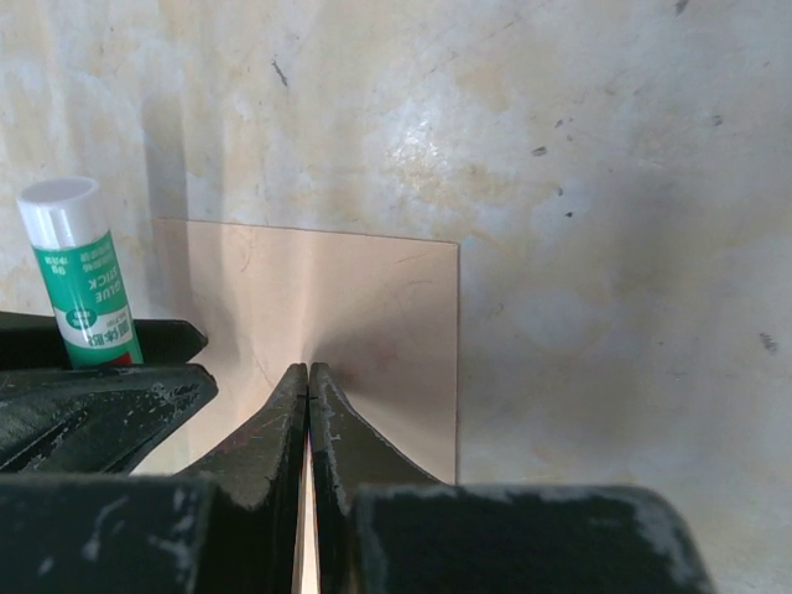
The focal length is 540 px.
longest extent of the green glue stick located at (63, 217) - 5.1 cm
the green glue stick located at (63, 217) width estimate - 1.8 cm
